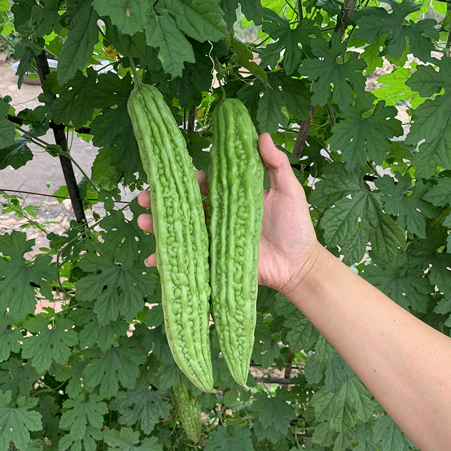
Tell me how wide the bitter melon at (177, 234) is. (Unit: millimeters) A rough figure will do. 44 millimetres
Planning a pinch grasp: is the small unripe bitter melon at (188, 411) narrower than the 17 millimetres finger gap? no
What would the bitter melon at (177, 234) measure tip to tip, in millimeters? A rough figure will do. 272 millimetres
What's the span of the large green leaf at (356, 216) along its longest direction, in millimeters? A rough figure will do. 126 millimetres
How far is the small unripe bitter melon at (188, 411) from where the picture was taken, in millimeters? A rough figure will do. 898 millimetres
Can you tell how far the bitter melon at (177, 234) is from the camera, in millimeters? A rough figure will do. 567 millimetres
